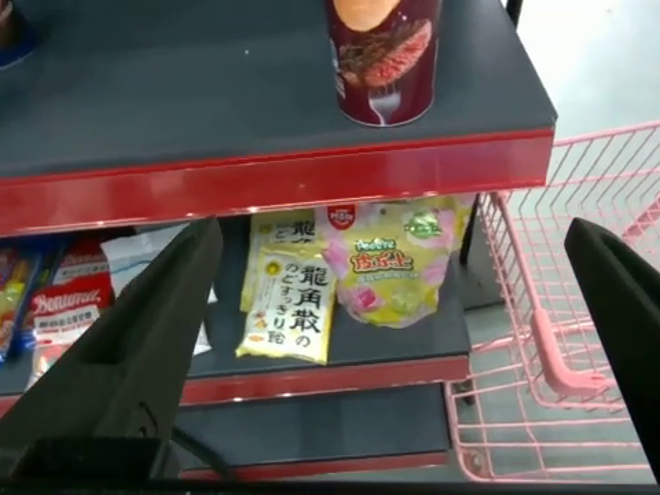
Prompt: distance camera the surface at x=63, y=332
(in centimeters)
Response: 69.3cm.

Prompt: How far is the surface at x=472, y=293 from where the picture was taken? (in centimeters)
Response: 120.1cm.

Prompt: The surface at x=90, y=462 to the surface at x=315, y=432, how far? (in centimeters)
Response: 99.1cm.

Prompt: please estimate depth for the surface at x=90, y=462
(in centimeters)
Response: 6.4cm.

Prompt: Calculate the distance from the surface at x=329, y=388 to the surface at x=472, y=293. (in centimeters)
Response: 66.7cm.

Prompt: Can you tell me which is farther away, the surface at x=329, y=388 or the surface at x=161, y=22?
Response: The surface at x=329, y=388.

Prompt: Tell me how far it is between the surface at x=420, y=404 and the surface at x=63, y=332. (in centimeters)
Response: 69.5cm.

